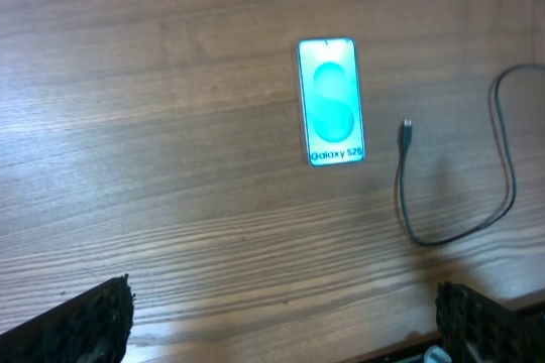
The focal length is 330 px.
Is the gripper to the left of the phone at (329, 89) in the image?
yes
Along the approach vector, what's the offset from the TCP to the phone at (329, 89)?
approximately 32.5 cm
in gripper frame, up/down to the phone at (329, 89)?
up by 0.1 cm
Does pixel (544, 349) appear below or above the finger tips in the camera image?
below
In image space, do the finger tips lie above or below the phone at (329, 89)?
below
